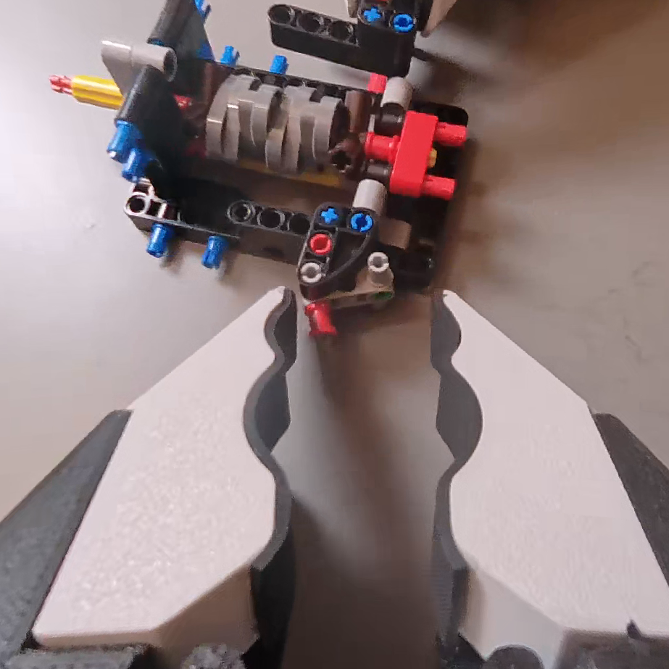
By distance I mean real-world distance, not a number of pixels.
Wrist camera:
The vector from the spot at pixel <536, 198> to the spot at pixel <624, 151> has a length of 3.4 cm.
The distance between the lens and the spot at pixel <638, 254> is 16.6 cm.
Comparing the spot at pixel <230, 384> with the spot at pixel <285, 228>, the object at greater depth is the spot at pixel <285, 228>.
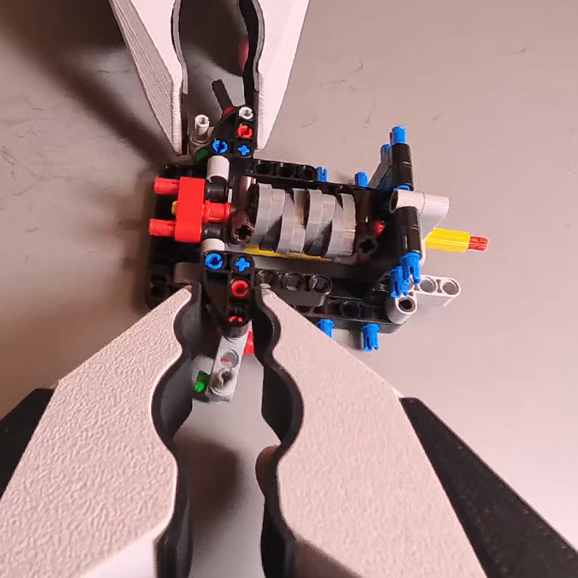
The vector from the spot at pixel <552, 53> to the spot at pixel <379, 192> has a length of 15.6 cm.
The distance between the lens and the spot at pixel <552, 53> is 27.5 cm.
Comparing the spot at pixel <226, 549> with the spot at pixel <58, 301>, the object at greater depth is the spot at pixel <58, 301>.
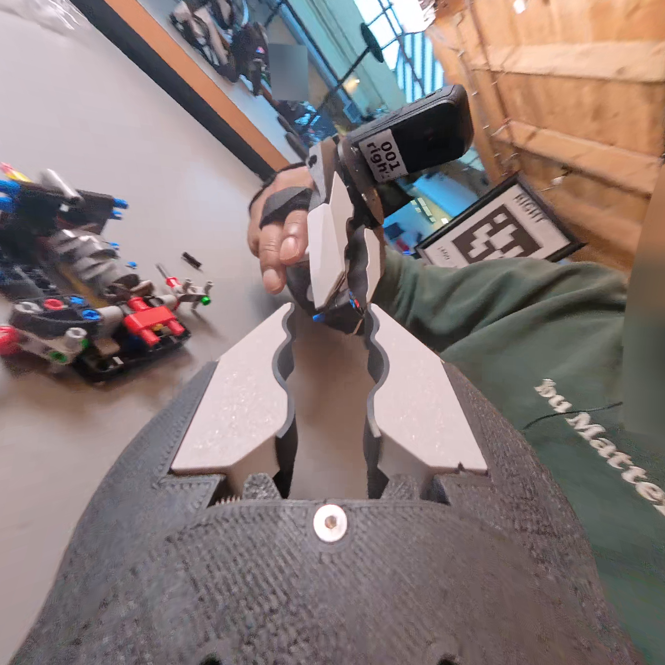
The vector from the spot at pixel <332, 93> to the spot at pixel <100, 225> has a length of 452.9 cm.
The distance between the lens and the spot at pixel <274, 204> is 19.2 cm.
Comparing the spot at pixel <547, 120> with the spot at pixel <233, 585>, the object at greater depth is the spot at pixel <547, 120>.
